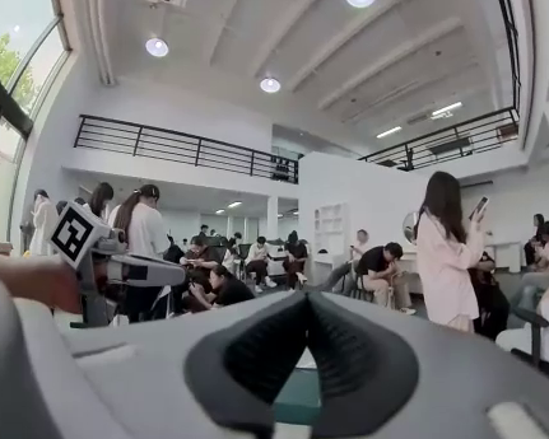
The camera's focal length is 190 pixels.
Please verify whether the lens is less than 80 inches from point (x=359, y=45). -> No
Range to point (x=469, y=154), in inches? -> Point (x=469, y=154) sits about 116.2 inches away.
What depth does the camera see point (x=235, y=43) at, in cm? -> Somewhere near 441.1 centimeters.
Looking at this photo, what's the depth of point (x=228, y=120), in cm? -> Around 560.9 centimeters.
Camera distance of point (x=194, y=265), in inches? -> 109.5 inches, roughly.
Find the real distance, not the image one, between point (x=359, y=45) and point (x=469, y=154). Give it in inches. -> Best guess: 174.5 inches.
